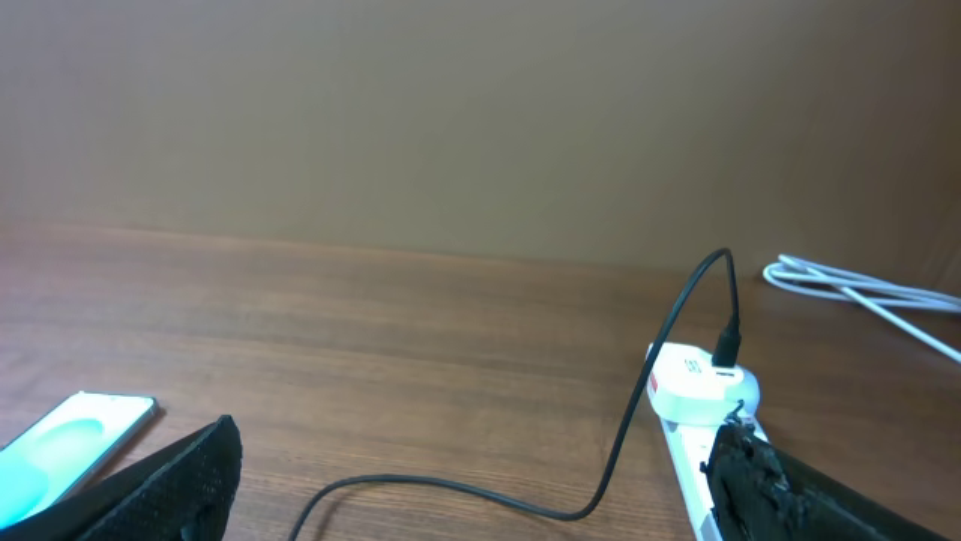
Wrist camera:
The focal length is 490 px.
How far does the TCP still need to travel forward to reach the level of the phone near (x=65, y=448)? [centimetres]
16.4 cm
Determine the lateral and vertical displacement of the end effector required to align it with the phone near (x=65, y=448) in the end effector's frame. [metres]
left: 0.269 m / down: 0.166 m
